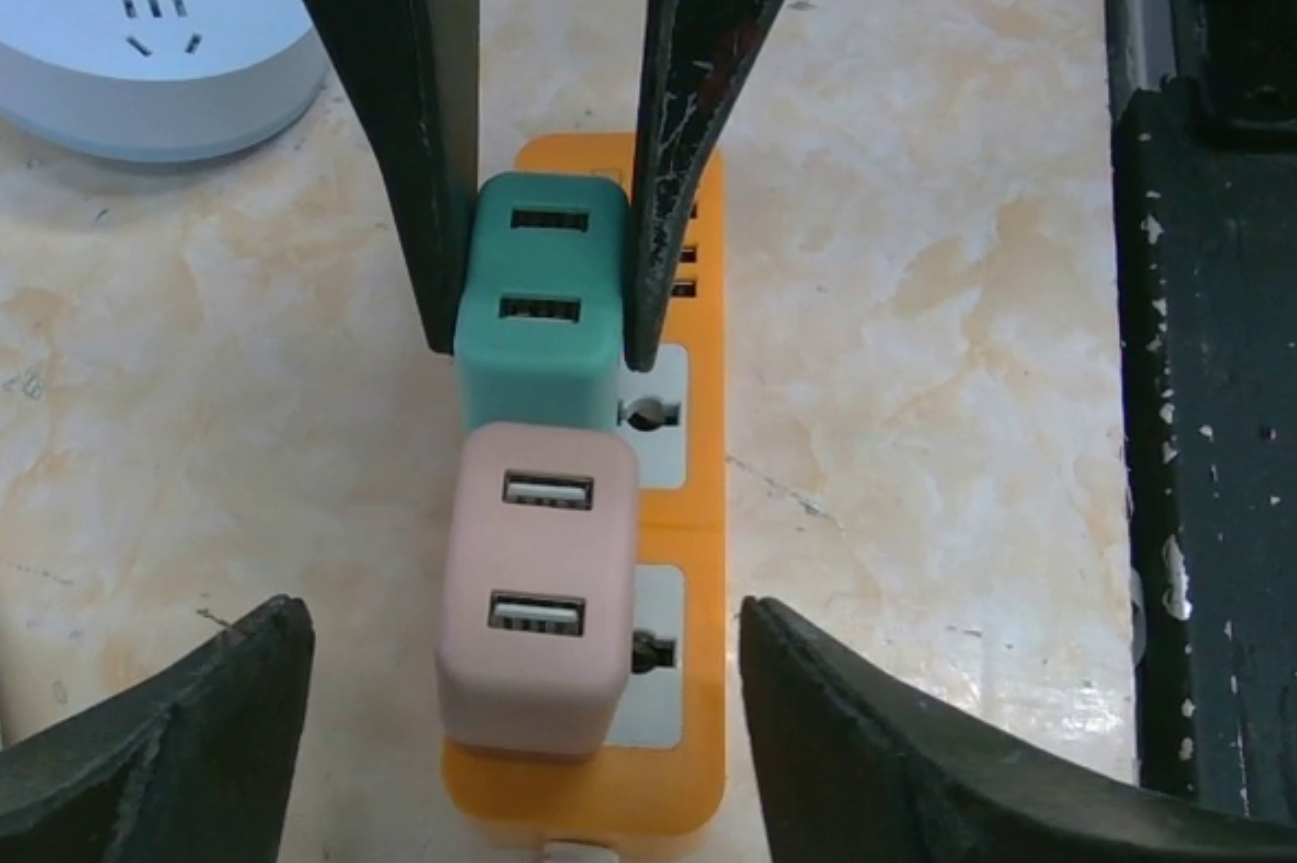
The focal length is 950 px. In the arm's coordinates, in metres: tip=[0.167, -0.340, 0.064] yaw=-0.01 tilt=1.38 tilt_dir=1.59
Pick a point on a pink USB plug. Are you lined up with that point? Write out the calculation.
Pink USB plug: pixel (535, 642)
Spot straight below the gripper: (521, 624)
Gap right in the picture ≈ 0.005 m
Gap up in the picture ≈ -0.012 m
Picture right, in the arm's axes = (cos(yaw), sin(yaw)) = (cos(-0.01), sin(-0.01)) = (1.000, -0.010)
Picture up, in the arm's axes = (-sin(yaw), cos(yaw)) = (0.010, 1.000)
Move = gap right × picture right + gap up × picture up = 0.005 × (1.000, -0.010) + (-0.012) × (0.010, 1.000) = (0.005, -0.012) m
New position = tip + move = (0.167, -0.340) + (0.005, -0.012) = (0.172, -0.352) m
Distance to move = √(0.005² + (-0.012)²) = 0.013 m
Lined up (within 0.02 m)? 0.013 < 0.02, so yes
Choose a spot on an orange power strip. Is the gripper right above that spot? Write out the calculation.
Orange power strip: pixel (632, 798)
Spot straight below the gripper: (521, 624)
Gap right in the picture ≈ 0.015 m
Gap up in the picture ≈ -0.023 m
Picture right, in the arm's axes = (cos(yaw), sin(yaw)) = (cos(-0.01), sin(-0.01)) = (1.000, -0.010)
Picture up, in the arm's axes = (-sin(yaw), cos(yaw)) = (0.010, 1.000)
Move = gap right × picture right + gap up × picture up = 0.015 × (1.000, -0.010) + (-0.023) × (0.010, 1.000) = (0.015, -0.023) m
New position = tip + move = (0.167, -0.340) + (0.015, -0.023) = (0.182, -0.363) m
Distance to move = √(0.015² + (-0.023)²) = 0.027 m
Lined up (within 0.02 m)? 0.027 ≥ 0.02, so no
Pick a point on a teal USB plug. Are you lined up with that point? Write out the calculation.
Teal USB plug: pixel (542, 298)
Spot straight below the gripper: (521, 624)
Gap right in the picture ≈ 0.007 m
Gap up in the picture ≈ 0.043 m
Picture right, in the arm's axes = (cos(yaw), sin(yaw)) = (cos(-0.01), sin(-0.01)) = (1.000, -0.010)
Picture up, in the arm's axes = (-sin(yaw), cos(yaw)) = (0.010, 1.000)
Move = gap right × picture right + gap up × picture up = 0.007 × (1.000, -0.010) + 0.043 × (0.010, 1.000) = (0.007, 0.043) m
New position = tip + move = (0.167, -0.340) + (0.007, 0.043) = (0.174, -0.297) m
Distance to move = √(0.007² + 0.043²) = 0.044 m
Lined up (within 0.02 m)? 0.044 ≥ 0.02, so no
